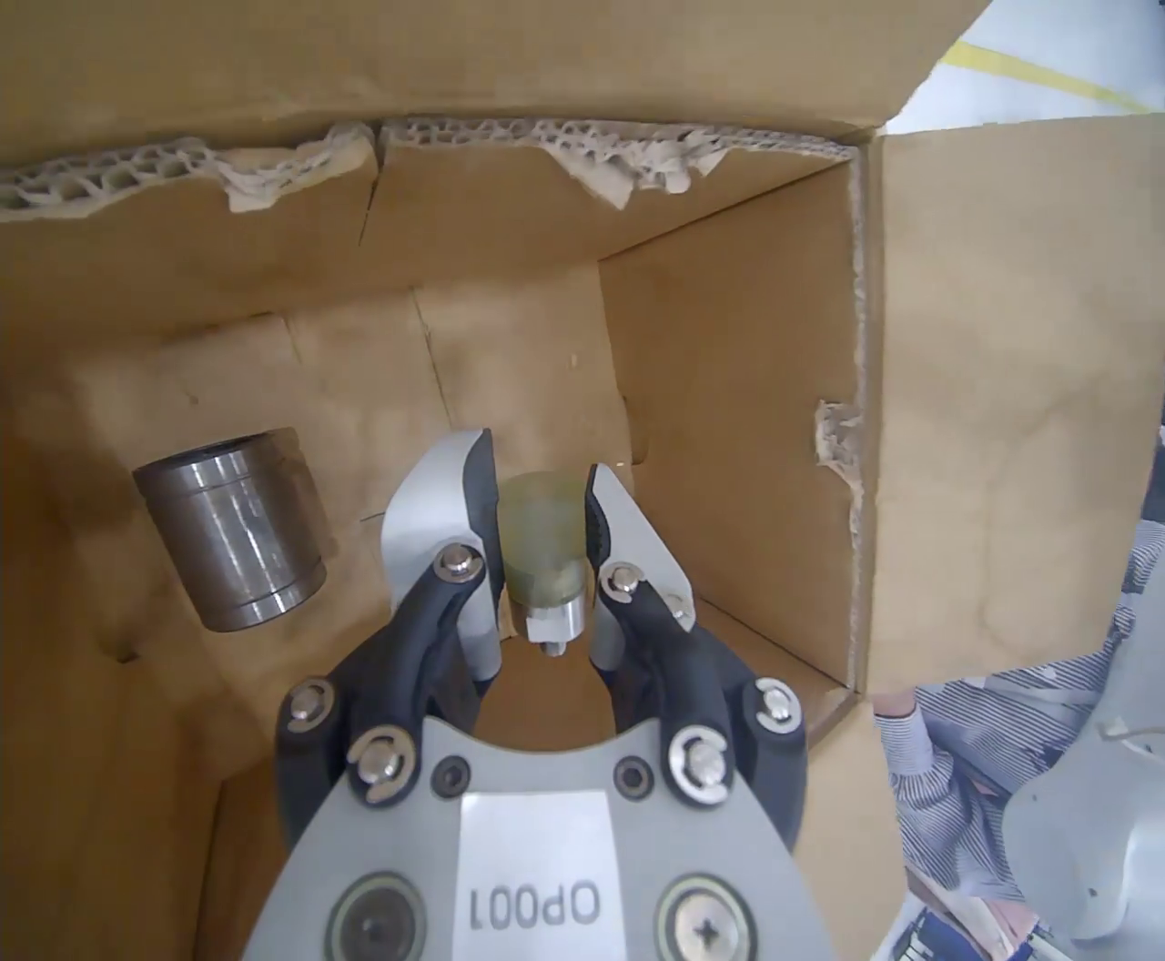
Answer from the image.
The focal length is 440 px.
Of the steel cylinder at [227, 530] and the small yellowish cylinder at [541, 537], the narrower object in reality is the small yellowish cylinder.
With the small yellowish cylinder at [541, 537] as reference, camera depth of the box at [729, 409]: farther.
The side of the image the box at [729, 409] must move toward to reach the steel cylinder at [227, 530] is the left.
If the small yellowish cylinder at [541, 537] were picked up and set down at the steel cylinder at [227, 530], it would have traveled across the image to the left.
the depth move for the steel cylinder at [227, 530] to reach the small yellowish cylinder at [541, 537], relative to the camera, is closer
